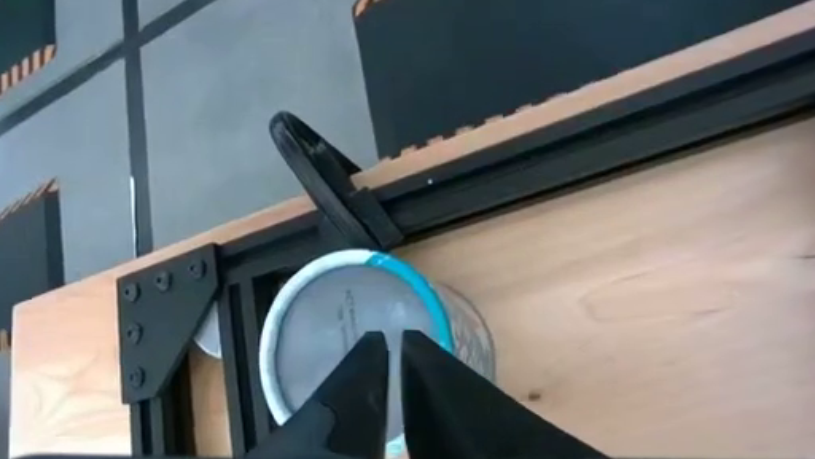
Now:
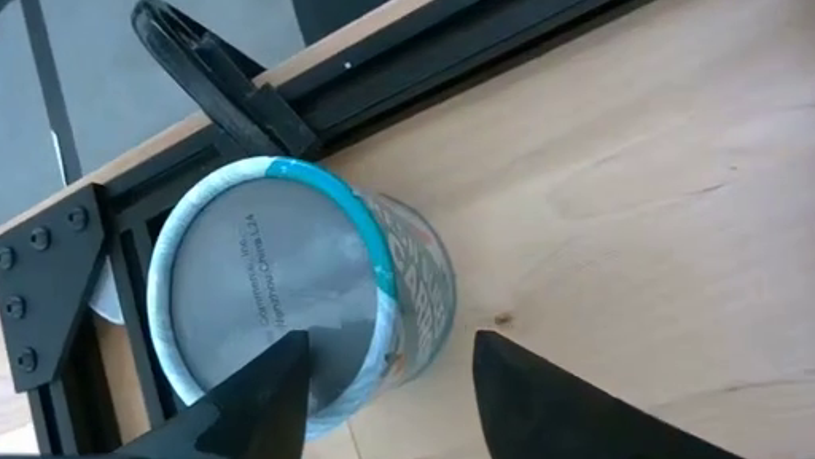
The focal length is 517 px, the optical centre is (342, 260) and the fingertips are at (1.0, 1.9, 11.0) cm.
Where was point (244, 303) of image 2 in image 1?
[335, 356]
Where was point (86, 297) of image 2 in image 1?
[193, 332]
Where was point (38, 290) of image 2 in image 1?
[155, 322]
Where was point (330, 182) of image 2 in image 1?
[413, 276]
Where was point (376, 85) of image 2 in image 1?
[450, 198]
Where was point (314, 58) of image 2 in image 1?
[402, 169]
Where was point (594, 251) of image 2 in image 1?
[614, 349]
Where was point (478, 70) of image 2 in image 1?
[531, 197]
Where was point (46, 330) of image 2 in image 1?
[156, 356]
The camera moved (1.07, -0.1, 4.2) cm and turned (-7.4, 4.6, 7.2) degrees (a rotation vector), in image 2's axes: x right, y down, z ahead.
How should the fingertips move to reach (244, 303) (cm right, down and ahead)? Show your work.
Same point in image 1: (335, 356)
Lens distortion: small
Corrected for the turn = (335, 356) rotated by (7.4, -4.6, -7.2) degrees = (302, 291)
Shift in x = 302 - 244 = 58 px
Pixels from centre = 302 - 342 = -40 px
Depth = (focal length * move right - pixels from centre * move ahead) / shift = (517 * 1.07 - (-40) * 4.2) / 58 = (553.19 - (-168)) / 58 = 721.19 / 58 = 12.4 cm
Right of the camera = (x - centre x) * depth / focal length = (244 - 342) * 12.4 / 517 = -2.4 cm
Down from the camera = (y - centre y) * depth / focal length = (303 - 260) * 12.4 / 517 = 1.0 cm
From the fingertips = (right, down, depth) - fingertips = (-2.4, 1.0, 12.4) - (1.0, 1.9, 11.0) = (-3.4, -0.9, 1.4) cm
Between the fingers? no
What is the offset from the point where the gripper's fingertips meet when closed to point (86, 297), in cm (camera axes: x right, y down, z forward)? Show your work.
Same point in image 1: (193, 332)
Lens distortion: small
Corrected for the turn = (193, 332) rotated by (7.4, -4.6, -7.2) degrees = (155, 287)
Shift in x = 155 - 86 = 69 px
Pixels from centre = 155 - 342 = -187 px
Depth = (focal length * move right - pixels from centre * move ahead) / shift = (517 * 1.07 - (-187) * 4.2) / 69 = (553.19 - (-785.4)) / 69 = 1338.59 / 69 = 19.4 cm
Right of the camera = (x - centre x) * depth / focal length = (86 - 342) * 19.4 / 517 = -9.6 cm
Down from the camera = (y - centre y) * depth / focal length = (297 - 260) * 19.4 / 517 = 1.4 cm
From the fingertips = (right, down, depth) - fingertips = (-9.6, 1.4, 19.4) - (1.0, 1.9, 11.0) = (-10.6, -0.5, 8.4) cm
Between the fingers? no
